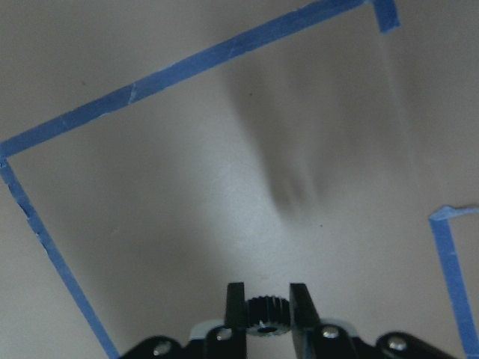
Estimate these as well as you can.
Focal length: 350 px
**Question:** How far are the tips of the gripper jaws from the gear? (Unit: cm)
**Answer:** Something like 1.8 centimetres.

